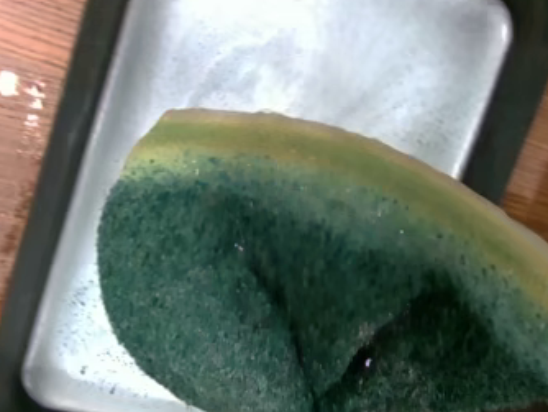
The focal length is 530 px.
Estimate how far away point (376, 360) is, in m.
0.075
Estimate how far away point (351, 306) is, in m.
0.072
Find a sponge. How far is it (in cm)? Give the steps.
Position in the image: (338, 301)
Edge pixels: (200, 407), (445, 177)
Size in the image = √((445 − 200)² + (407 − 177)²) = 336 px
Physical size ≈ 4.9 cm
Distance = focal length × physical size ÷ size in the image = 530 × 4.9 ÷ 336 = 7.7 cm
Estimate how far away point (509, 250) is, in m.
0.073
